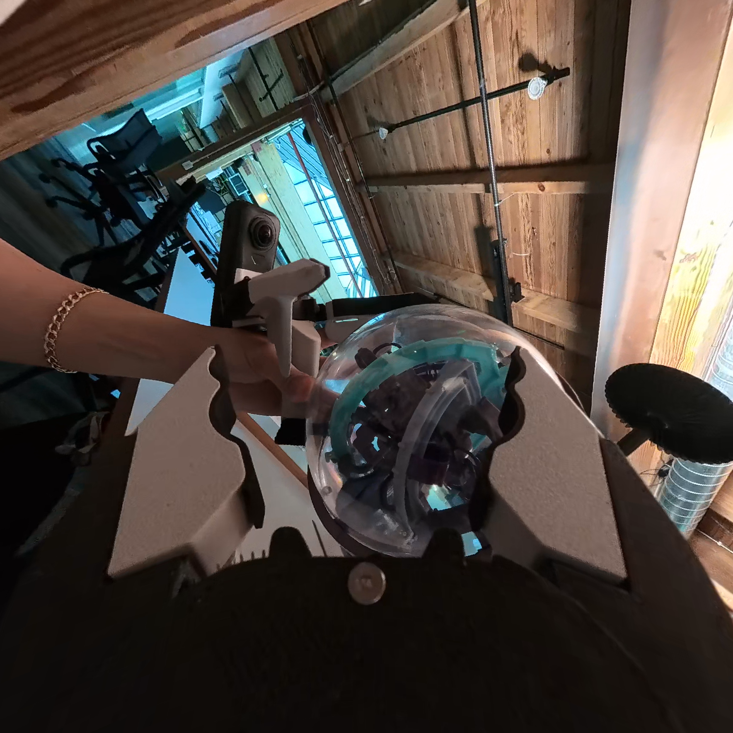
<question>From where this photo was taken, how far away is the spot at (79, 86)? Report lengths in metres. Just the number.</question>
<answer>0.4</answer>
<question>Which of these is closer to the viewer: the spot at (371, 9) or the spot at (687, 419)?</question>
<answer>spot at (687, 419)</answer>
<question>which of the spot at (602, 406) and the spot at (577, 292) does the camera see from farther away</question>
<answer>spot at (577, 292)</answer>
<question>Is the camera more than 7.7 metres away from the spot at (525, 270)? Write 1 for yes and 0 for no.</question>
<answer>0</answer>
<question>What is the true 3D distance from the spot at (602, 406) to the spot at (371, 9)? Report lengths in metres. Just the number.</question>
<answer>4.4</answer>
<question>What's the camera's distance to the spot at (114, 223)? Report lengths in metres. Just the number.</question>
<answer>2.9</answer>
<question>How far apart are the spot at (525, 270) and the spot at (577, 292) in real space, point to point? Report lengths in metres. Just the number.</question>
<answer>0.6</answer>
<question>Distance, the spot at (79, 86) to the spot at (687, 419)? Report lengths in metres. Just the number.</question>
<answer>1.7</answer>
